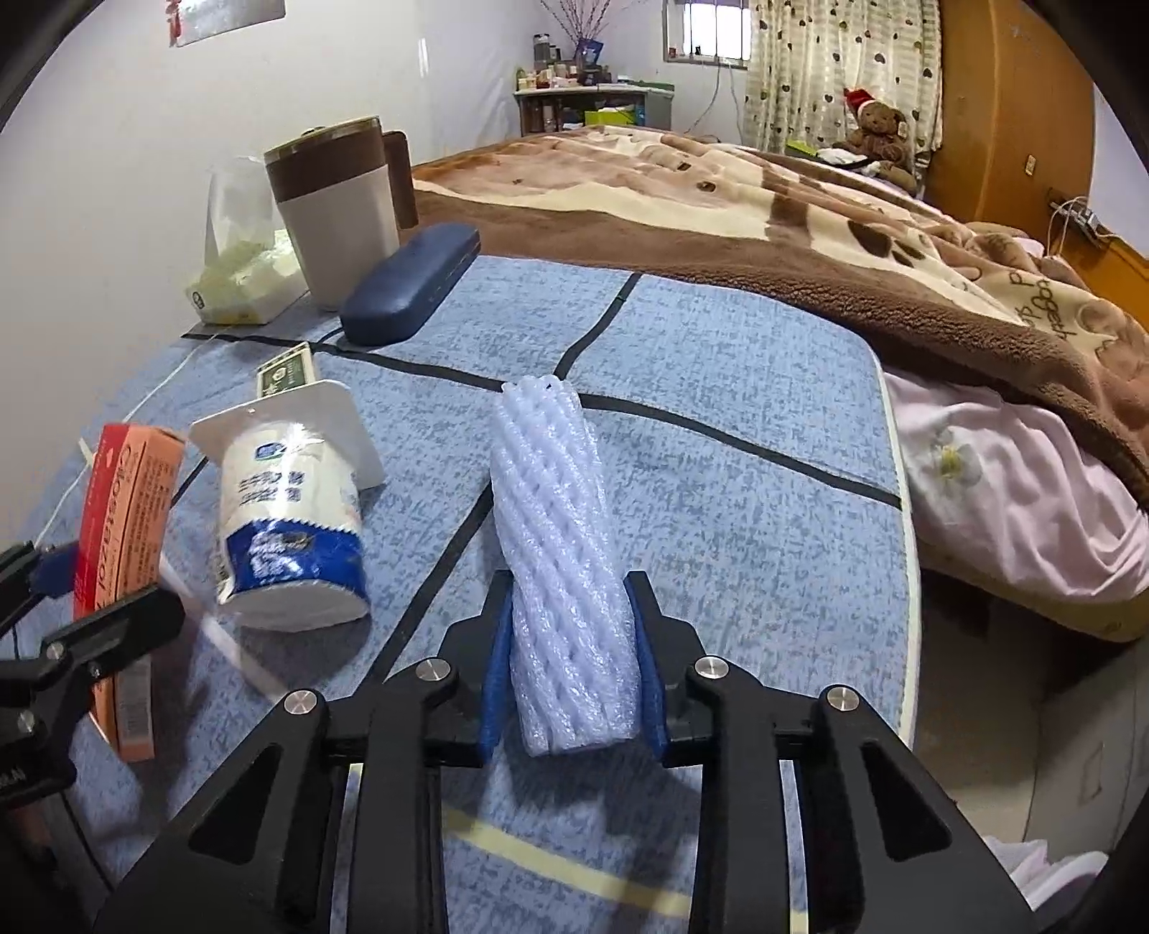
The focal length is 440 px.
Query: If the image were rotated 180 degrees, which side would the wrapped roll be on, right or left?
Result: right
Query: To move the wrapped roll toward the frame edge it is already nearest, should the wrist yaw left or right?
Result: right
